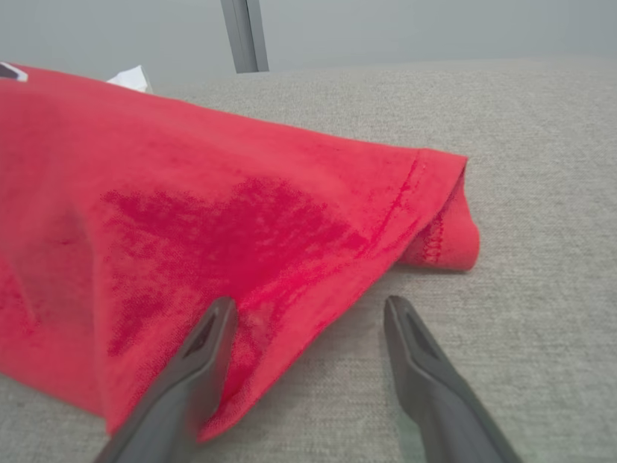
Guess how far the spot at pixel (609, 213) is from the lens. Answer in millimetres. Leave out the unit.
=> 143
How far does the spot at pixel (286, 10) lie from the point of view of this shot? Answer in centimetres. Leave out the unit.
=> 57.7
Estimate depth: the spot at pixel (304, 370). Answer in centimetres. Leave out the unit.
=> 10.0
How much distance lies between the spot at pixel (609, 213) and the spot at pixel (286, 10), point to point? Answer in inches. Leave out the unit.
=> 22.0
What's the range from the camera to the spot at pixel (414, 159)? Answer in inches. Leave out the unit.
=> 5.6
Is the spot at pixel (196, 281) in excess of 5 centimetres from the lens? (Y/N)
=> Y.
